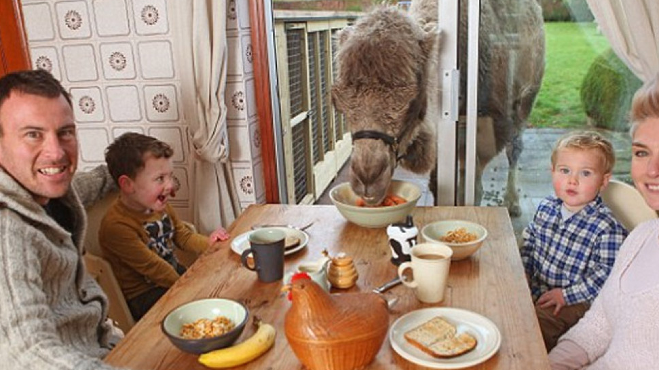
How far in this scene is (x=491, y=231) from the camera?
1.92 metres

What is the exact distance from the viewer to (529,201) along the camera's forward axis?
3.00m

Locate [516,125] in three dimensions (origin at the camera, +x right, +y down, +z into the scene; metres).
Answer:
(0.98, -0.31, 2.83)

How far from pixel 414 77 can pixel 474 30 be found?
20.2 inches

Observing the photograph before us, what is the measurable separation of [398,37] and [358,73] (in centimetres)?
26

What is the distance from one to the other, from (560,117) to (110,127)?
236cm

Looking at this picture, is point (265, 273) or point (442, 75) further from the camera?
point (442, 75)

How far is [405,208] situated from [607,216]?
70 cm

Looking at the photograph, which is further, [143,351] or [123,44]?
[123,44]

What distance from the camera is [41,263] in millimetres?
1347

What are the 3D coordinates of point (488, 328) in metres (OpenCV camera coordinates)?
(0.37, 0.34, 1.27)

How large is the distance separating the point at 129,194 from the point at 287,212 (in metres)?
0.61

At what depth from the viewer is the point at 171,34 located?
2.72 metres

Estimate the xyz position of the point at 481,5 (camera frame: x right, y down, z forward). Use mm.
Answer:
(712, -839, 2551)

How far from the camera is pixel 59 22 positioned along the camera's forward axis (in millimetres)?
2865

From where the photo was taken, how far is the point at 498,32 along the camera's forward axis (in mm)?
2631

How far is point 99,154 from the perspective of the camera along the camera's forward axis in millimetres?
3010

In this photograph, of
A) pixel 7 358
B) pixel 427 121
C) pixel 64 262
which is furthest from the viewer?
pixel 427 121

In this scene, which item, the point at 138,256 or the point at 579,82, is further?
the point at 579,82

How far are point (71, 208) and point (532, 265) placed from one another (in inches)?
64.0

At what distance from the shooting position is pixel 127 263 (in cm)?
212

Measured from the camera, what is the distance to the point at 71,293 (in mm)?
1538

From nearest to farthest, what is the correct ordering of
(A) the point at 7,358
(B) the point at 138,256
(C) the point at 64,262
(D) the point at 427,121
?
(A) the point at 7,358 < (C) the point at 64,262 < (B) the point at 138,256 < (D) the point at 427,121
